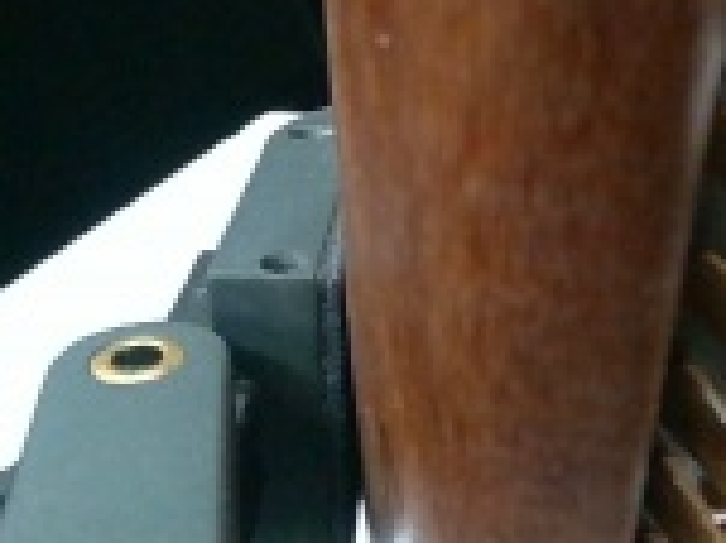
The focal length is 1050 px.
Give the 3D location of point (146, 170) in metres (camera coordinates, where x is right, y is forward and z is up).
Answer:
(-0.274, 1.388, 0.133)

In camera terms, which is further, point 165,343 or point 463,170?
point 165,343

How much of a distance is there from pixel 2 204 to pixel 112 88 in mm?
194

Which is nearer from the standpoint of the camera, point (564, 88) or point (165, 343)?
point (564, 88)

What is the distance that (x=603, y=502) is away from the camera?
0.068 metres

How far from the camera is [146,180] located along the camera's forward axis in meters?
1.390

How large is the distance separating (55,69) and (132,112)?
11.4 centimetres

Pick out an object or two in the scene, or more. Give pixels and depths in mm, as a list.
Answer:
- brush (521,69): 50 mm

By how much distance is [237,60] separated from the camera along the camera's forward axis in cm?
144.7

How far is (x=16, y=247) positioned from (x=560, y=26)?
131.7 cm

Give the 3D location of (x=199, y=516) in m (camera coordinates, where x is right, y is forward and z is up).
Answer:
(-0.009, 0.063, -0.014)

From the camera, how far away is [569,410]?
6.3 cm

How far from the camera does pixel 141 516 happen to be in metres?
0.063

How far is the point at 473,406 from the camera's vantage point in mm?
63

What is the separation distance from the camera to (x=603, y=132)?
52 millimetres

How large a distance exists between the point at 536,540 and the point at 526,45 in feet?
0.116

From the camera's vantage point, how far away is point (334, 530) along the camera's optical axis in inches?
3.45
